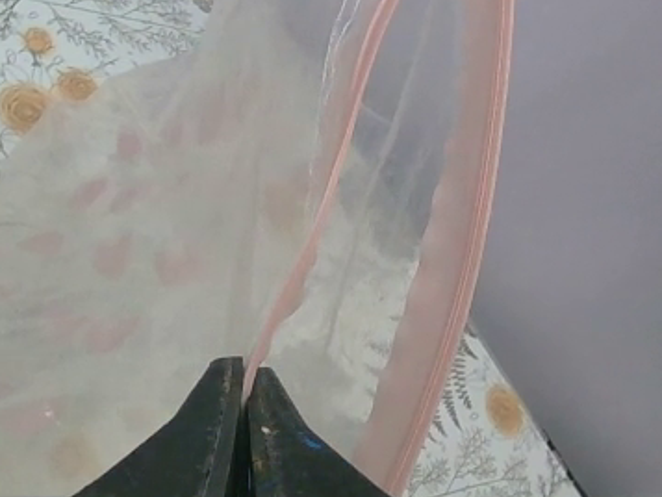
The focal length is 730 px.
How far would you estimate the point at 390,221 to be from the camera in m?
0.55

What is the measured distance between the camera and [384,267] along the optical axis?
0.54 m

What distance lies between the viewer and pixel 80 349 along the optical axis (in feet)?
1.26

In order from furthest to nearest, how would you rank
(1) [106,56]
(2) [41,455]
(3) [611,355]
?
(3) [611,355]
(1) [106,56]
(2) [41,455]

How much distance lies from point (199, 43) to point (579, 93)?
0.27m

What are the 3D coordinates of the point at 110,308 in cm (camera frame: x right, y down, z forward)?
(-12.7, 3.5, 40.7)

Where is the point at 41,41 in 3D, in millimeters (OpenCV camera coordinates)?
(-185, -133, 457)

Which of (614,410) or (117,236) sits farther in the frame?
(614,410)

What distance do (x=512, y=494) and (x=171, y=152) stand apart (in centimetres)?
35.0

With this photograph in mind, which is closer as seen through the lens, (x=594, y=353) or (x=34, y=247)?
(x=34, y=247)

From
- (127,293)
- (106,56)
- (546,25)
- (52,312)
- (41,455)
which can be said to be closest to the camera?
(41,455)

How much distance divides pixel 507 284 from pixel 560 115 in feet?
0.46

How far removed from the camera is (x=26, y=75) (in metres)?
0.44

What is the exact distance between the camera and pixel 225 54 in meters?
0.50

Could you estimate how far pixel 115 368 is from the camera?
394mm

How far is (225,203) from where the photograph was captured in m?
0.47

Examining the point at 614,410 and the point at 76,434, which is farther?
the point at 614,410

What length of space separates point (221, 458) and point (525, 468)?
0.52 metres

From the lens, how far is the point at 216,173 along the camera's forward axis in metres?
0.47

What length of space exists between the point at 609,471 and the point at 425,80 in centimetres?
35.8

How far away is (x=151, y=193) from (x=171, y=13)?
0.17 m

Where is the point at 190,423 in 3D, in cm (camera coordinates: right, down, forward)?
(-2.1, 2.6, 10.5)

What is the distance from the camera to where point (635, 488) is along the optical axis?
625mm
